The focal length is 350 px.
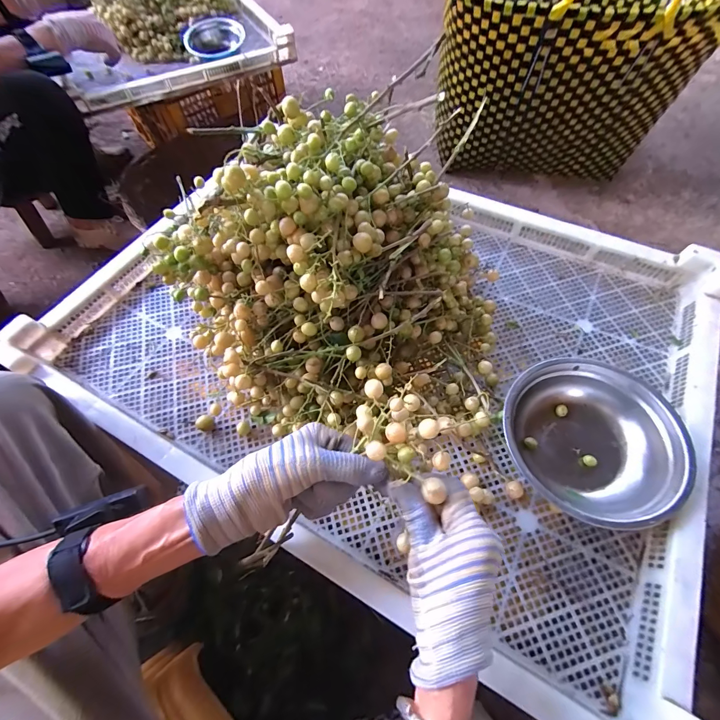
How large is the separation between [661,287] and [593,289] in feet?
0.321

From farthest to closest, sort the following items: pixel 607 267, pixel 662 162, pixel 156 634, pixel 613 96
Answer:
pixel 662 162 > pixel 613 96 > pixel 156 634 > pixel 607 267

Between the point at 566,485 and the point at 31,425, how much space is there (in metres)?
0.565

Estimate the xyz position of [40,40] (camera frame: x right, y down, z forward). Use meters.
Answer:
(-0.744, -0.744, 0.813)

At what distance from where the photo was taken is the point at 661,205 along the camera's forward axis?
3.641 feet

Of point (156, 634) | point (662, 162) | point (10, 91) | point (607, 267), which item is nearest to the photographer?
point (607, 267)

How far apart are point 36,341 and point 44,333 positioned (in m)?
0.015

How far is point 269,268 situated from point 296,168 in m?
0.133

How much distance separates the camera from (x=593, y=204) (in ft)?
3.665

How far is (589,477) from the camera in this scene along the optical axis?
1.320ft

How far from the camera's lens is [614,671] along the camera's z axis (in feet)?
1.047

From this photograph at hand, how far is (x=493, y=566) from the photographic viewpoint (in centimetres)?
24.7

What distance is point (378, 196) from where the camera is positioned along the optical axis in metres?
0.386

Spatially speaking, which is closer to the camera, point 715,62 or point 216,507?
point 216,507

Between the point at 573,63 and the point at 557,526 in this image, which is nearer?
the point at 557,526

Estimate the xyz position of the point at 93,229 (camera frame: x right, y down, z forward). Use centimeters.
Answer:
(-82.5, -40.5, 107.9)

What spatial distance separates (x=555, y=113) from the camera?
3.082 feet

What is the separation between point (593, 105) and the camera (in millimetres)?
909

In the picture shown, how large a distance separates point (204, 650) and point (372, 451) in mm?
551

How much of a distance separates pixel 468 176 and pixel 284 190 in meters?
1.113

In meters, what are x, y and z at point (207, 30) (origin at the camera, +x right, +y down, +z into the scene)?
(-0.448, -0.965, 1.022)

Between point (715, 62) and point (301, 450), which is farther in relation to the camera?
point (715, 62)

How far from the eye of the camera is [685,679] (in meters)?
0.290
